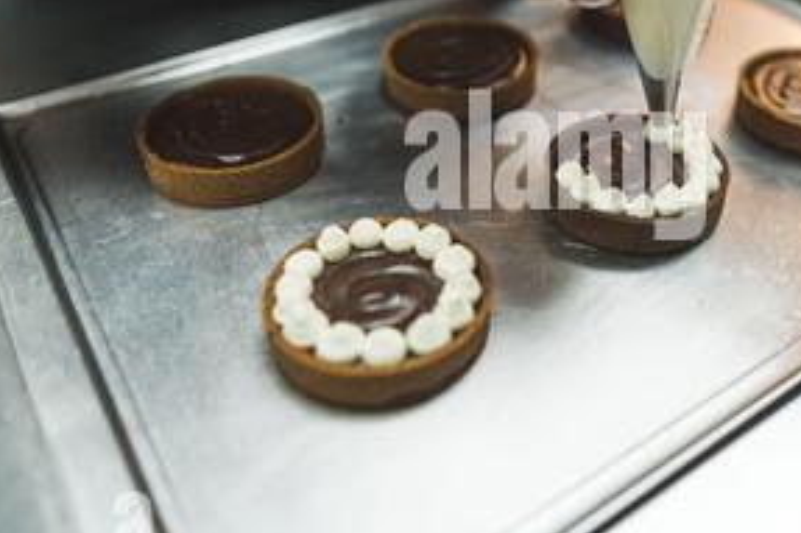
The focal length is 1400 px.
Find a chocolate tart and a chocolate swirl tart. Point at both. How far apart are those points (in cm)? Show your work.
Chocolate tart: at (378, 308), depth: about 52.5 cm
Chocolate swirl tart: at (378, 311), depth: about 52.4 cm
Gap across the image: about 0.1 cm
Depth gap = 52.5 - 52.4 = 0.1 cm
Total distance = sqrt(gap across the image^2 + depth gap^2) = sqrt(0.1^2 + 0.1^2) = 0.1 cm
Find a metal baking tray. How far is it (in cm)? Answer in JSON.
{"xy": [556, 316], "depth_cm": 54.4}
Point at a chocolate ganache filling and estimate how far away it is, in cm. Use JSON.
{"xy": [227, 124], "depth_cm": 60.3}
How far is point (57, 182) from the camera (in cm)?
58.8
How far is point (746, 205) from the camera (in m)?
0.604
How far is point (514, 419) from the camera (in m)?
0.503
